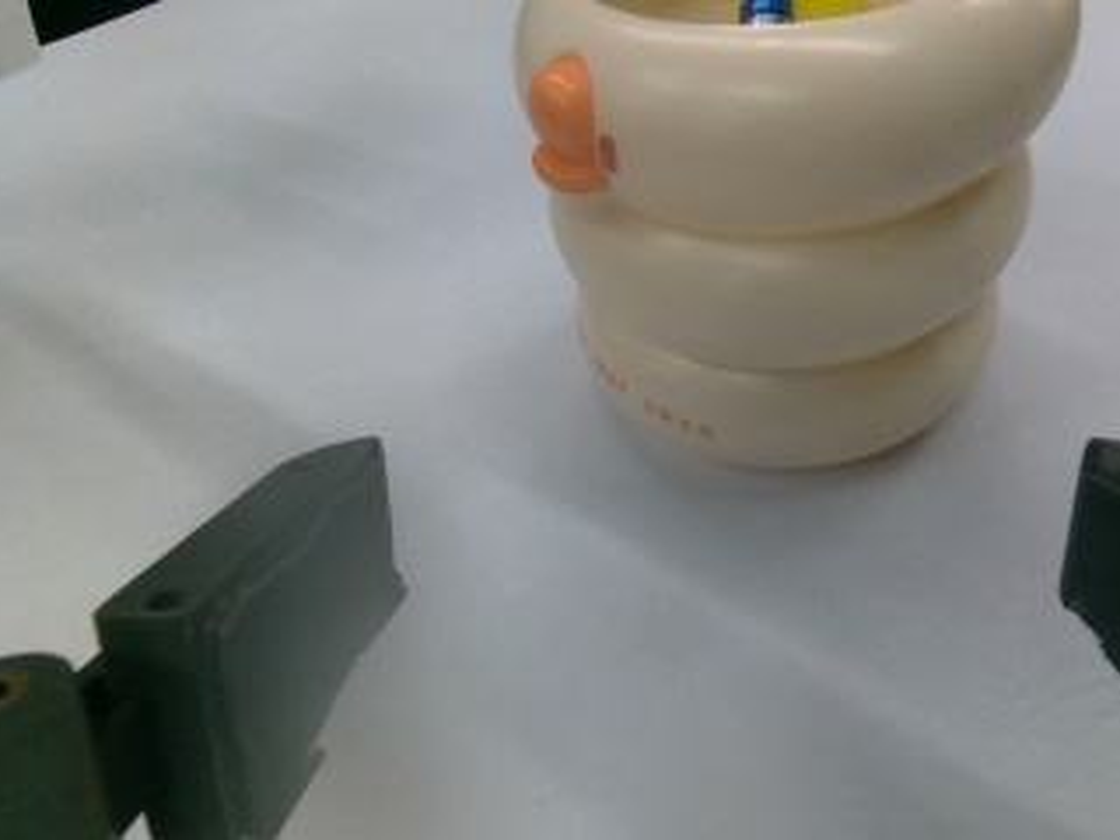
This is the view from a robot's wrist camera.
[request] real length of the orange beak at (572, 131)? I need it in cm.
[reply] 2.0
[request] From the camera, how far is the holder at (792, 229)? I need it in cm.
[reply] 12.6
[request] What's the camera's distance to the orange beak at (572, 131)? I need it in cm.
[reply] 12.3
